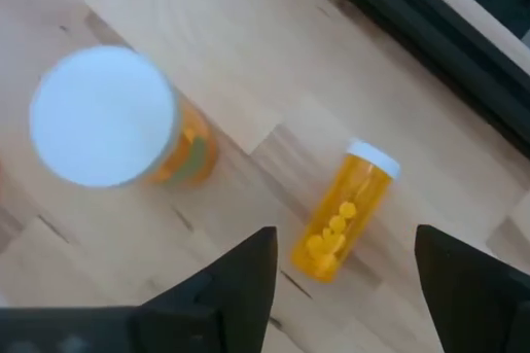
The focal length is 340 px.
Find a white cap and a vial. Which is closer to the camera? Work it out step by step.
White cap: at (104, 106), depth ≈ 10.6 cm
Vial: at (369, 169), depth ≈ 15.5 cm
Depths: 10.6 < 15.5
Closer to the camera: white cap
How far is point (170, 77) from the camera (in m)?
0.177
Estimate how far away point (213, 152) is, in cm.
16.6
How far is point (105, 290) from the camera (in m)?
0.167
